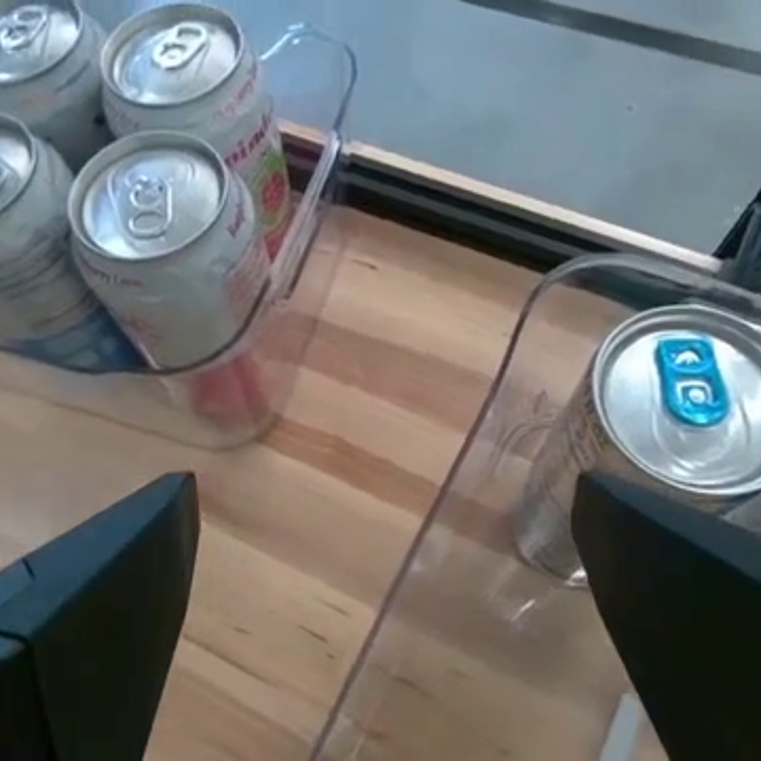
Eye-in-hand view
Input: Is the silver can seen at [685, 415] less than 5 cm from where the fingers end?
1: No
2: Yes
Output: 1: No
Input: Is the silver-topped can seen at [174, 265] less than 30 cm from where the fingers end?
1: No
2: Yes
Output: 2: Yes
